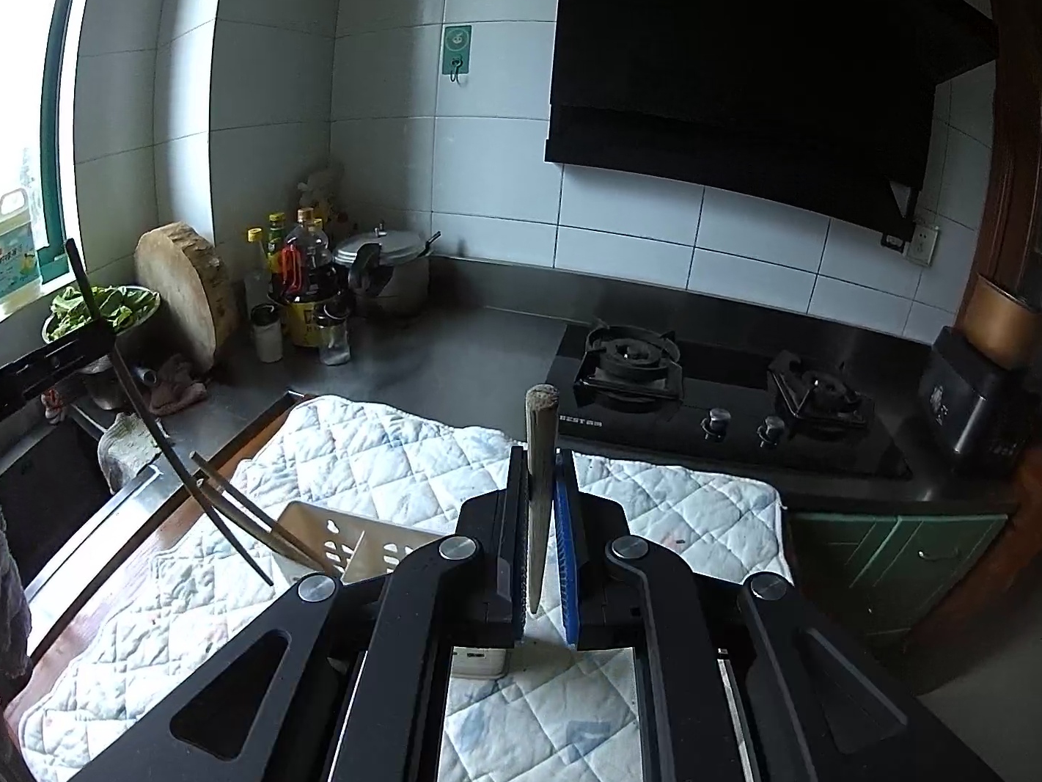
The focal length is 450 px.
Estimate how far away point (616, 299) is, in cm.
109.6
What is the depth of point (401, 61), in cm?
96.1
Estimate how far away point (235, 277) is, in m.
0.860
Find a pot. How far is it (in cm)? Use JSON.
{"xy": [387, 264], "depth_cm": 94.8}
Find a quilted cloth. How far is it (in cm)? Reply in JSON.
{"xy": [550, 731], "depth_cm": 28.9}
